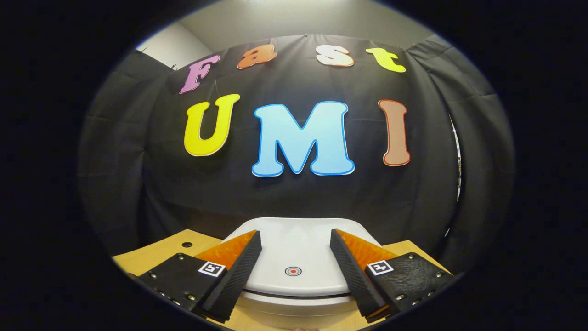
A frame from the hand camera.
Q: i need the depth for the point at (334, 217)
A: About 49.2 cm.
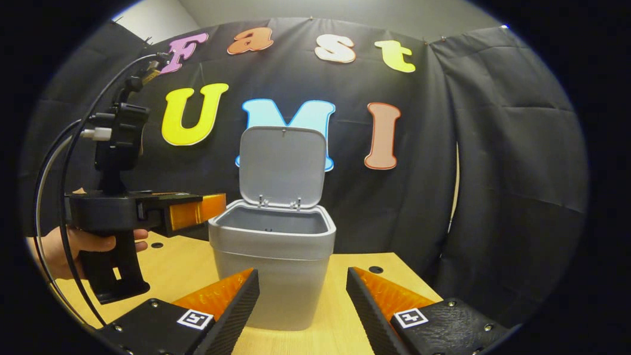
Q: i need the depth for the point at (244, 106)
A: About 61.8 cm.
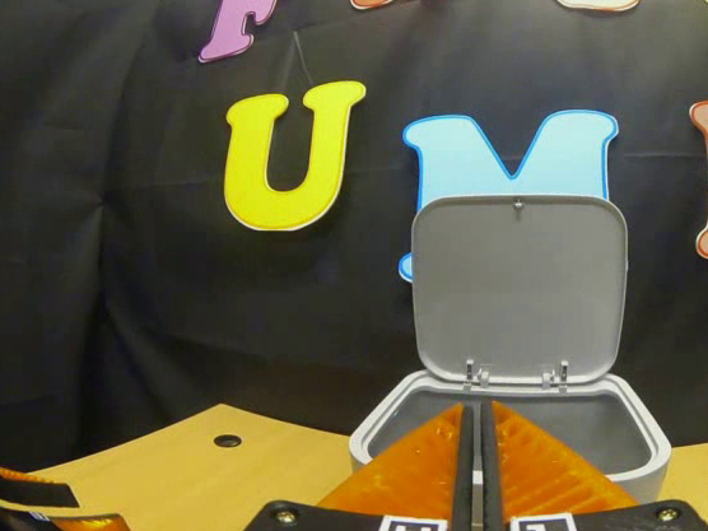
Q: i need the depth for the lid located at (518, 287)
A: About 33.0 cm.
